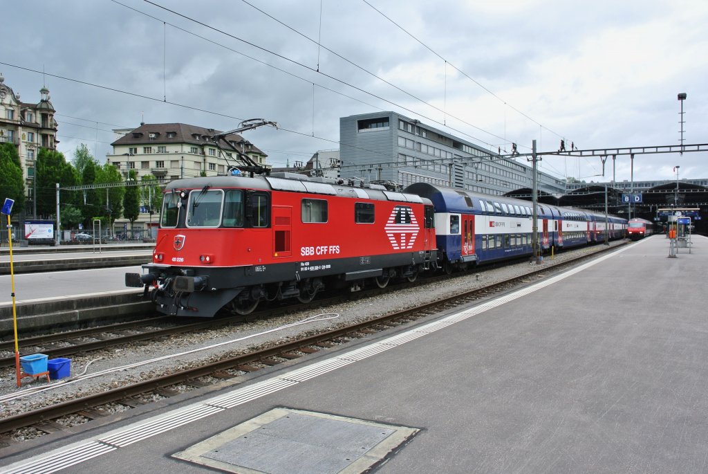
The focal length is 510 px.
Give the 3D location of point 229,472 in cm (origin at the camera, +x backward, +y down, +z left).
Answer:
(-441, 205, 108)

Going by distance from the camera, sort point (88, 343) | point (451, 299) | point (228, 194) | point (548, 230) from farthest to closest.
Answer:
point (548, 230)
point (451, 299)
point (228, 194)
point (88, 343)

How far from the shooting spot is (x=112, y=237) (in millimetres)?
60406

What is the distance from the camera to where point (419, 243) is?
18.6 meters

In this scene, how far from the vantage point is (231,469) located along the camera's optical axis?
4465 millimetres

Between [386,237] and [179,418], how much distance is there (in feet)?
37.4

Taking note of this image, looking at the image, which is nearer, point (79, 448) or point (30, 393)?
point (79, 448)

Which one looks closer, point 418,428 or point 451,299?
point 418,428

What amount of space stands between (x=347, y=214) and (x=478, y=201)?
38.1 feet

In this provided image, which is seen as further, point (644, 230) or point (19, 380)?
point (644, 230)

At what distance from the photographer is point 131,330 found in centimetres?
1110

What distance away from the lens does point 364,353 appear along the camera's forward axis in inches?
338

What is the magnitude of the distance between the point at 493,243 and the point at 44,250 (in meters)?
28.6

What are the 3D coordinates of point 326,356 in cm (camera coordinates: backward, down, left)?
(-857, 201, 46)

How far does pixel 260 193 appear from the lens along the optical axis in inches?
455

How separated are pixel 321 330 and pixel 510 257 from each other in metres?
21.0

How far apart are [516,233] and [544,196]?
4729cm

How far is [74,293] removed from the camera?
1305cm

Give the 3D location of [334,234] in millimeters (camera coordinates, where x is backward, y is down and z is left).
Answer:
(-14023, -77, 546)

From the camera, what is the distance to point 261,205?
38.1ft

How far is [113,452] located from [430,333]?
651 cm

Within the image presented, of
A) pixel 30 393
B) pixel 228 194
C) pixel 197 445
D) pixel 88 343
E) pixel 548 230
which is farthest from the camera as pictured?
pixel 548 230

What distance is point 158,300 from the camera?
37.4ft
